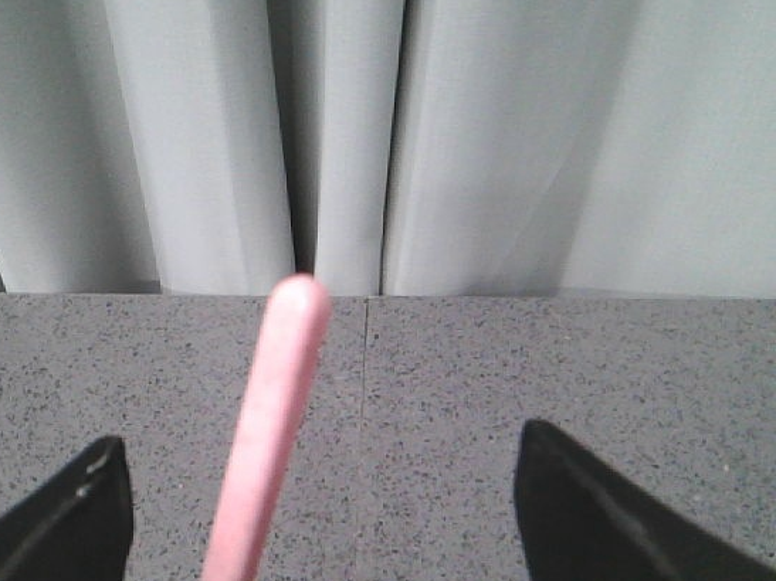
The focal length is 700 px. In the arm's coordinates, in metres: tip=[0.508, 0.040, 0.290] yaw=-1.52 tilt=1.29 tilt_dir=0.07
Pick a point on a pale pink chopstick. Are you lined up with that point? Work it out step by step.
Pale pink chopstick: pixel (298, 309)
Where the gripper would land if lowered straight down: (335, 481)
Error right in the image: about -0.001 m
Error up in the image: about -0.001 m
Image right, in the arm's axes = (cos(yaw), sin(yaw)) = (cos(-1.52), sin(-1.52)) = (0.051, -0.999)
Image up, in the arm's axes = (-sin(yaw), cos(yaw)) = (0.999, 0.051)
Move = error right * image right + error up * image up = -0.001 * (0.051, -0.999) + (-0.001) * (0.999, 0.051) = (-0.001, 0.001) m
Target = tip + move = (0.508, 0.040) + (-0.001, 0.001) = (0.507, 0.041) m
Distance to move = sqrt((-0.001)^2 + 0.001^2) = 0.001 m
Lined up (within 0.02 m)? 0.001 < 0.02, so yes
